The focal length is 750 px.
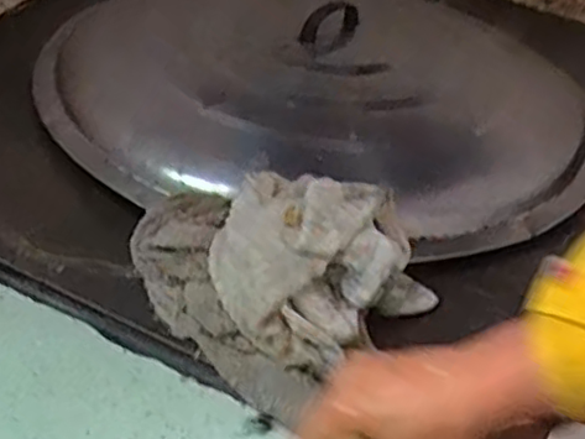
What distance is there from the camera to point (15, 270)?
2.322ft

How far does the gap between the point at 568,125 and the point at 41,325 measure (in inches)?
26.60

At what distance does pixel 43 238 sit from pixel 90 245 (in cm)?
5.0

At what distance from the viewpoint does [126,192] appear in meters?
0.77

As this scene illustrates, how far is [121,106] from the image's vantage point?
2.755 feet

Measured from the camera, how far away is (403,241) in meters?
0.73

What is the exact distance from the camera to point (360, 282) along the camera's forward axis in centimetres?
65.5

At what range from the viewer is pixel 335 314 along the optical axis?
630mm

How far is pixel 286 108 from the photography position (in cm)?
86.4

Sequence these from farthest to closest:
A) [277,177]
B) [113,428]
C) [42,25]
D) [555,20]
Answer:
1. [555,20]
2. [42,25]
3. [277,177]
4. [113,428]

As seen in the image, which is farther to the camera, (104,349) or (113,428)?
(104,349)

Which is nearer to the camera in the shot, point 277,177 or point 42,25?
point 277,177

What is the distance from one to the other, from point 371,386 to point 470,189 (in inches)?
17.97

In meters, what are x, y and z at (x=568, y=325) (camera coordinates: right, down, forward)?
(0.134, 0.052, 0.370)

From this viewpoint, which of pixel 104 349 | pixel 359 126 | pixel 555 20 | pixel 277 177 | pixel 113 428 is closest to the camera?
pixel 113 428

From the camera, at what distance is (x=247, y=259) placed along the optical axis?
625mm

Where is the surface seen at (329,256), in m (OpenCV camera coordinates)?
(0.031, 0.032, 0.640)

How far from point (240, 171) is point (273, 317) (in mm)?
204

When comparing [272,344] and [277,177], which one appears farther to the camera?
[277,177]

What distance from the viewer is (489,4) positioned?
1.31 m

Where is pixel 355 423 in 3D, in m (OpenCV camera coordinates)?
(0.033, 0.106, 0.390)

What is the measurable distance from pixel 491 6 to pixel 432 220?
0.68 metres

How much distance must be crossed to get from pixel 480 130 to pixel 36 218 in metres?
0.51
